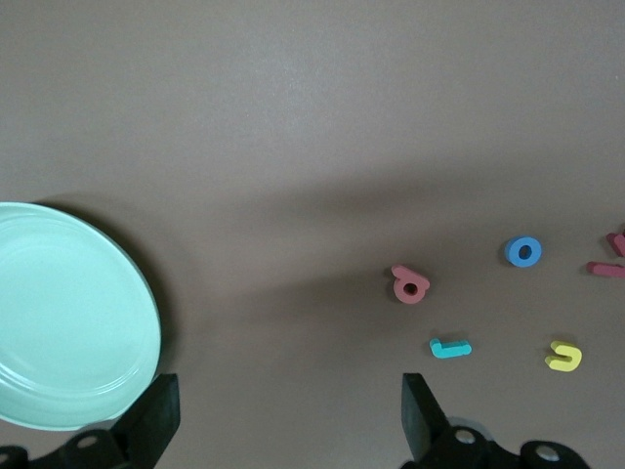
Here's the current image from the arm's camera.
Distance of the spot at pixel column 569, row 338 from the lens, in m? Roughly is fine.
0.31 meters or so.
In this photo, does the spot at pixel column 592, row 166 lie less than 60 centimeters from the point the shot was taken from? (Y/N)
Y
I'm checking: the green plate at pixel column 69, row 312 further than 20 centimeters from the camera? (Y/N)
Y
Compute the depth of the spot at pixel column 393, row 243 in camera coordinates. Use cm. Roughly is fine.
30 centimeters from the camera.
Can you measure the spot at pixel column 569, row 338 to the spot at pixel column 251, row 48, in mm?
Roughly 341 millimeters.
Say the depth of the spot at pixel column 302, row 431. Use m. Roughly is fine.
It's 0.34 meters away.
